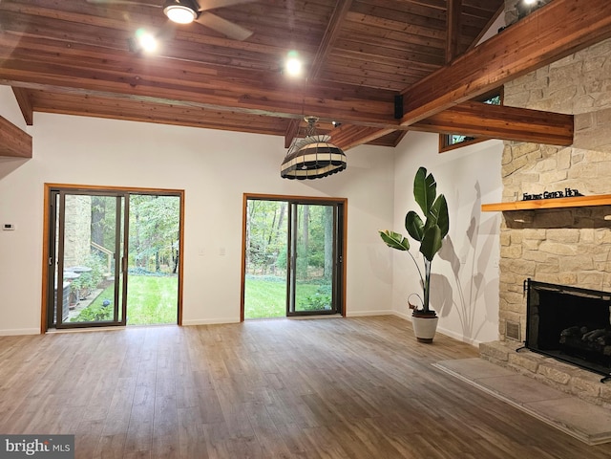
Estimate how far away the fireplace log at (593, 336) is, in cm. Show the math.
Edges: (581, 338), (607, 335)
Physical size ~ 26.2 cm
Size in the image = sqrt((607 - 581)**2 + (338 - 335)**2) = 26 px
Focal length ~ 400 px
Distance = focal length * physical size / size in the image = 400 * 26.2 / 26 = 403.1 cm
